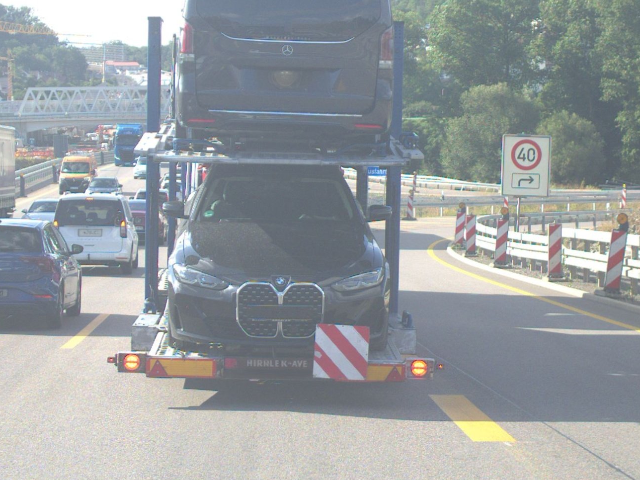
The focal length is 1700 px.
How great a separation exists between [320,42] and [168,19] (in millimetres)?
3327

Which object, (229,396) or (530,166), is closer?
(229,396)

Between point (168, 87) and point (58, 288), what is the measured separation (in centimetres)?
546

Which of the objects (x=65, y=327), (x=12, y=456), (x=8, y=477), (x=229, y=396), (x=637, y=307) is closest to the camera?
(x=8, y=477)

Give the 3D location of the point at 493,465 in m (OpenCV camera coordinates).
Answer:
(1.10, 1.42, 10.83)

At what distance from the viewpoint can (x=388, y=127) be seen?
1392cm

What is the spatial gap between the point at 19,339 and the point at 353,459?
34.6 ft

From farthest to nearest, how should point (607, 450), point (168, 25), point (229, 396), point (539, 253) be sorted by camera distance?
point (539, 253)
point (168, 25)
point (229, 396)
point (607, 450)

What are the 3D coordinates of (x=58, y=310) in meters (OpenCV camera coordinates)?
(-3.31, 0.89, 21.43)

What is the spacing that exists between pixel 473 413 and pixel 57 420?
329 centimetres

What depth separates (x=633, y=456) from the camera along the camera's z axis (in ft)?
37.1

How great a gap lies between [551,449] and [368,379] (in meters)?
1.94

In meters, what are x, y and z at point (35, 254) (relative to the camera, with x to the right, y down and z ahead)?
(-3.61, 0.18, 21.52)

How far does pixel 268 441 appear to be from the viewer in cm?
1177

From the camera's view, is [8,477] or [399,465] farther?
[399,465]

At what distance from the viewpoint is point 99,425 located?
12.6m

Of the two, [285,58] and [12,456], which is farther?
[285,58]

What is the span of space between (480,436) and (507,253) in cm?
2959

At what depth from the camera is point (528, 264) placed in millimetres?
43179

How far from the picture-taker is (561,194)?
44480mm

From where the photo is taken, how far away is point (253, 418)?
519 inches

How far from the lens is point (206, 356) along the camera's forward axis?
1375 cm

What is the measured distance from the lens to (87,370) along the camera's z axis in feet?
55.1
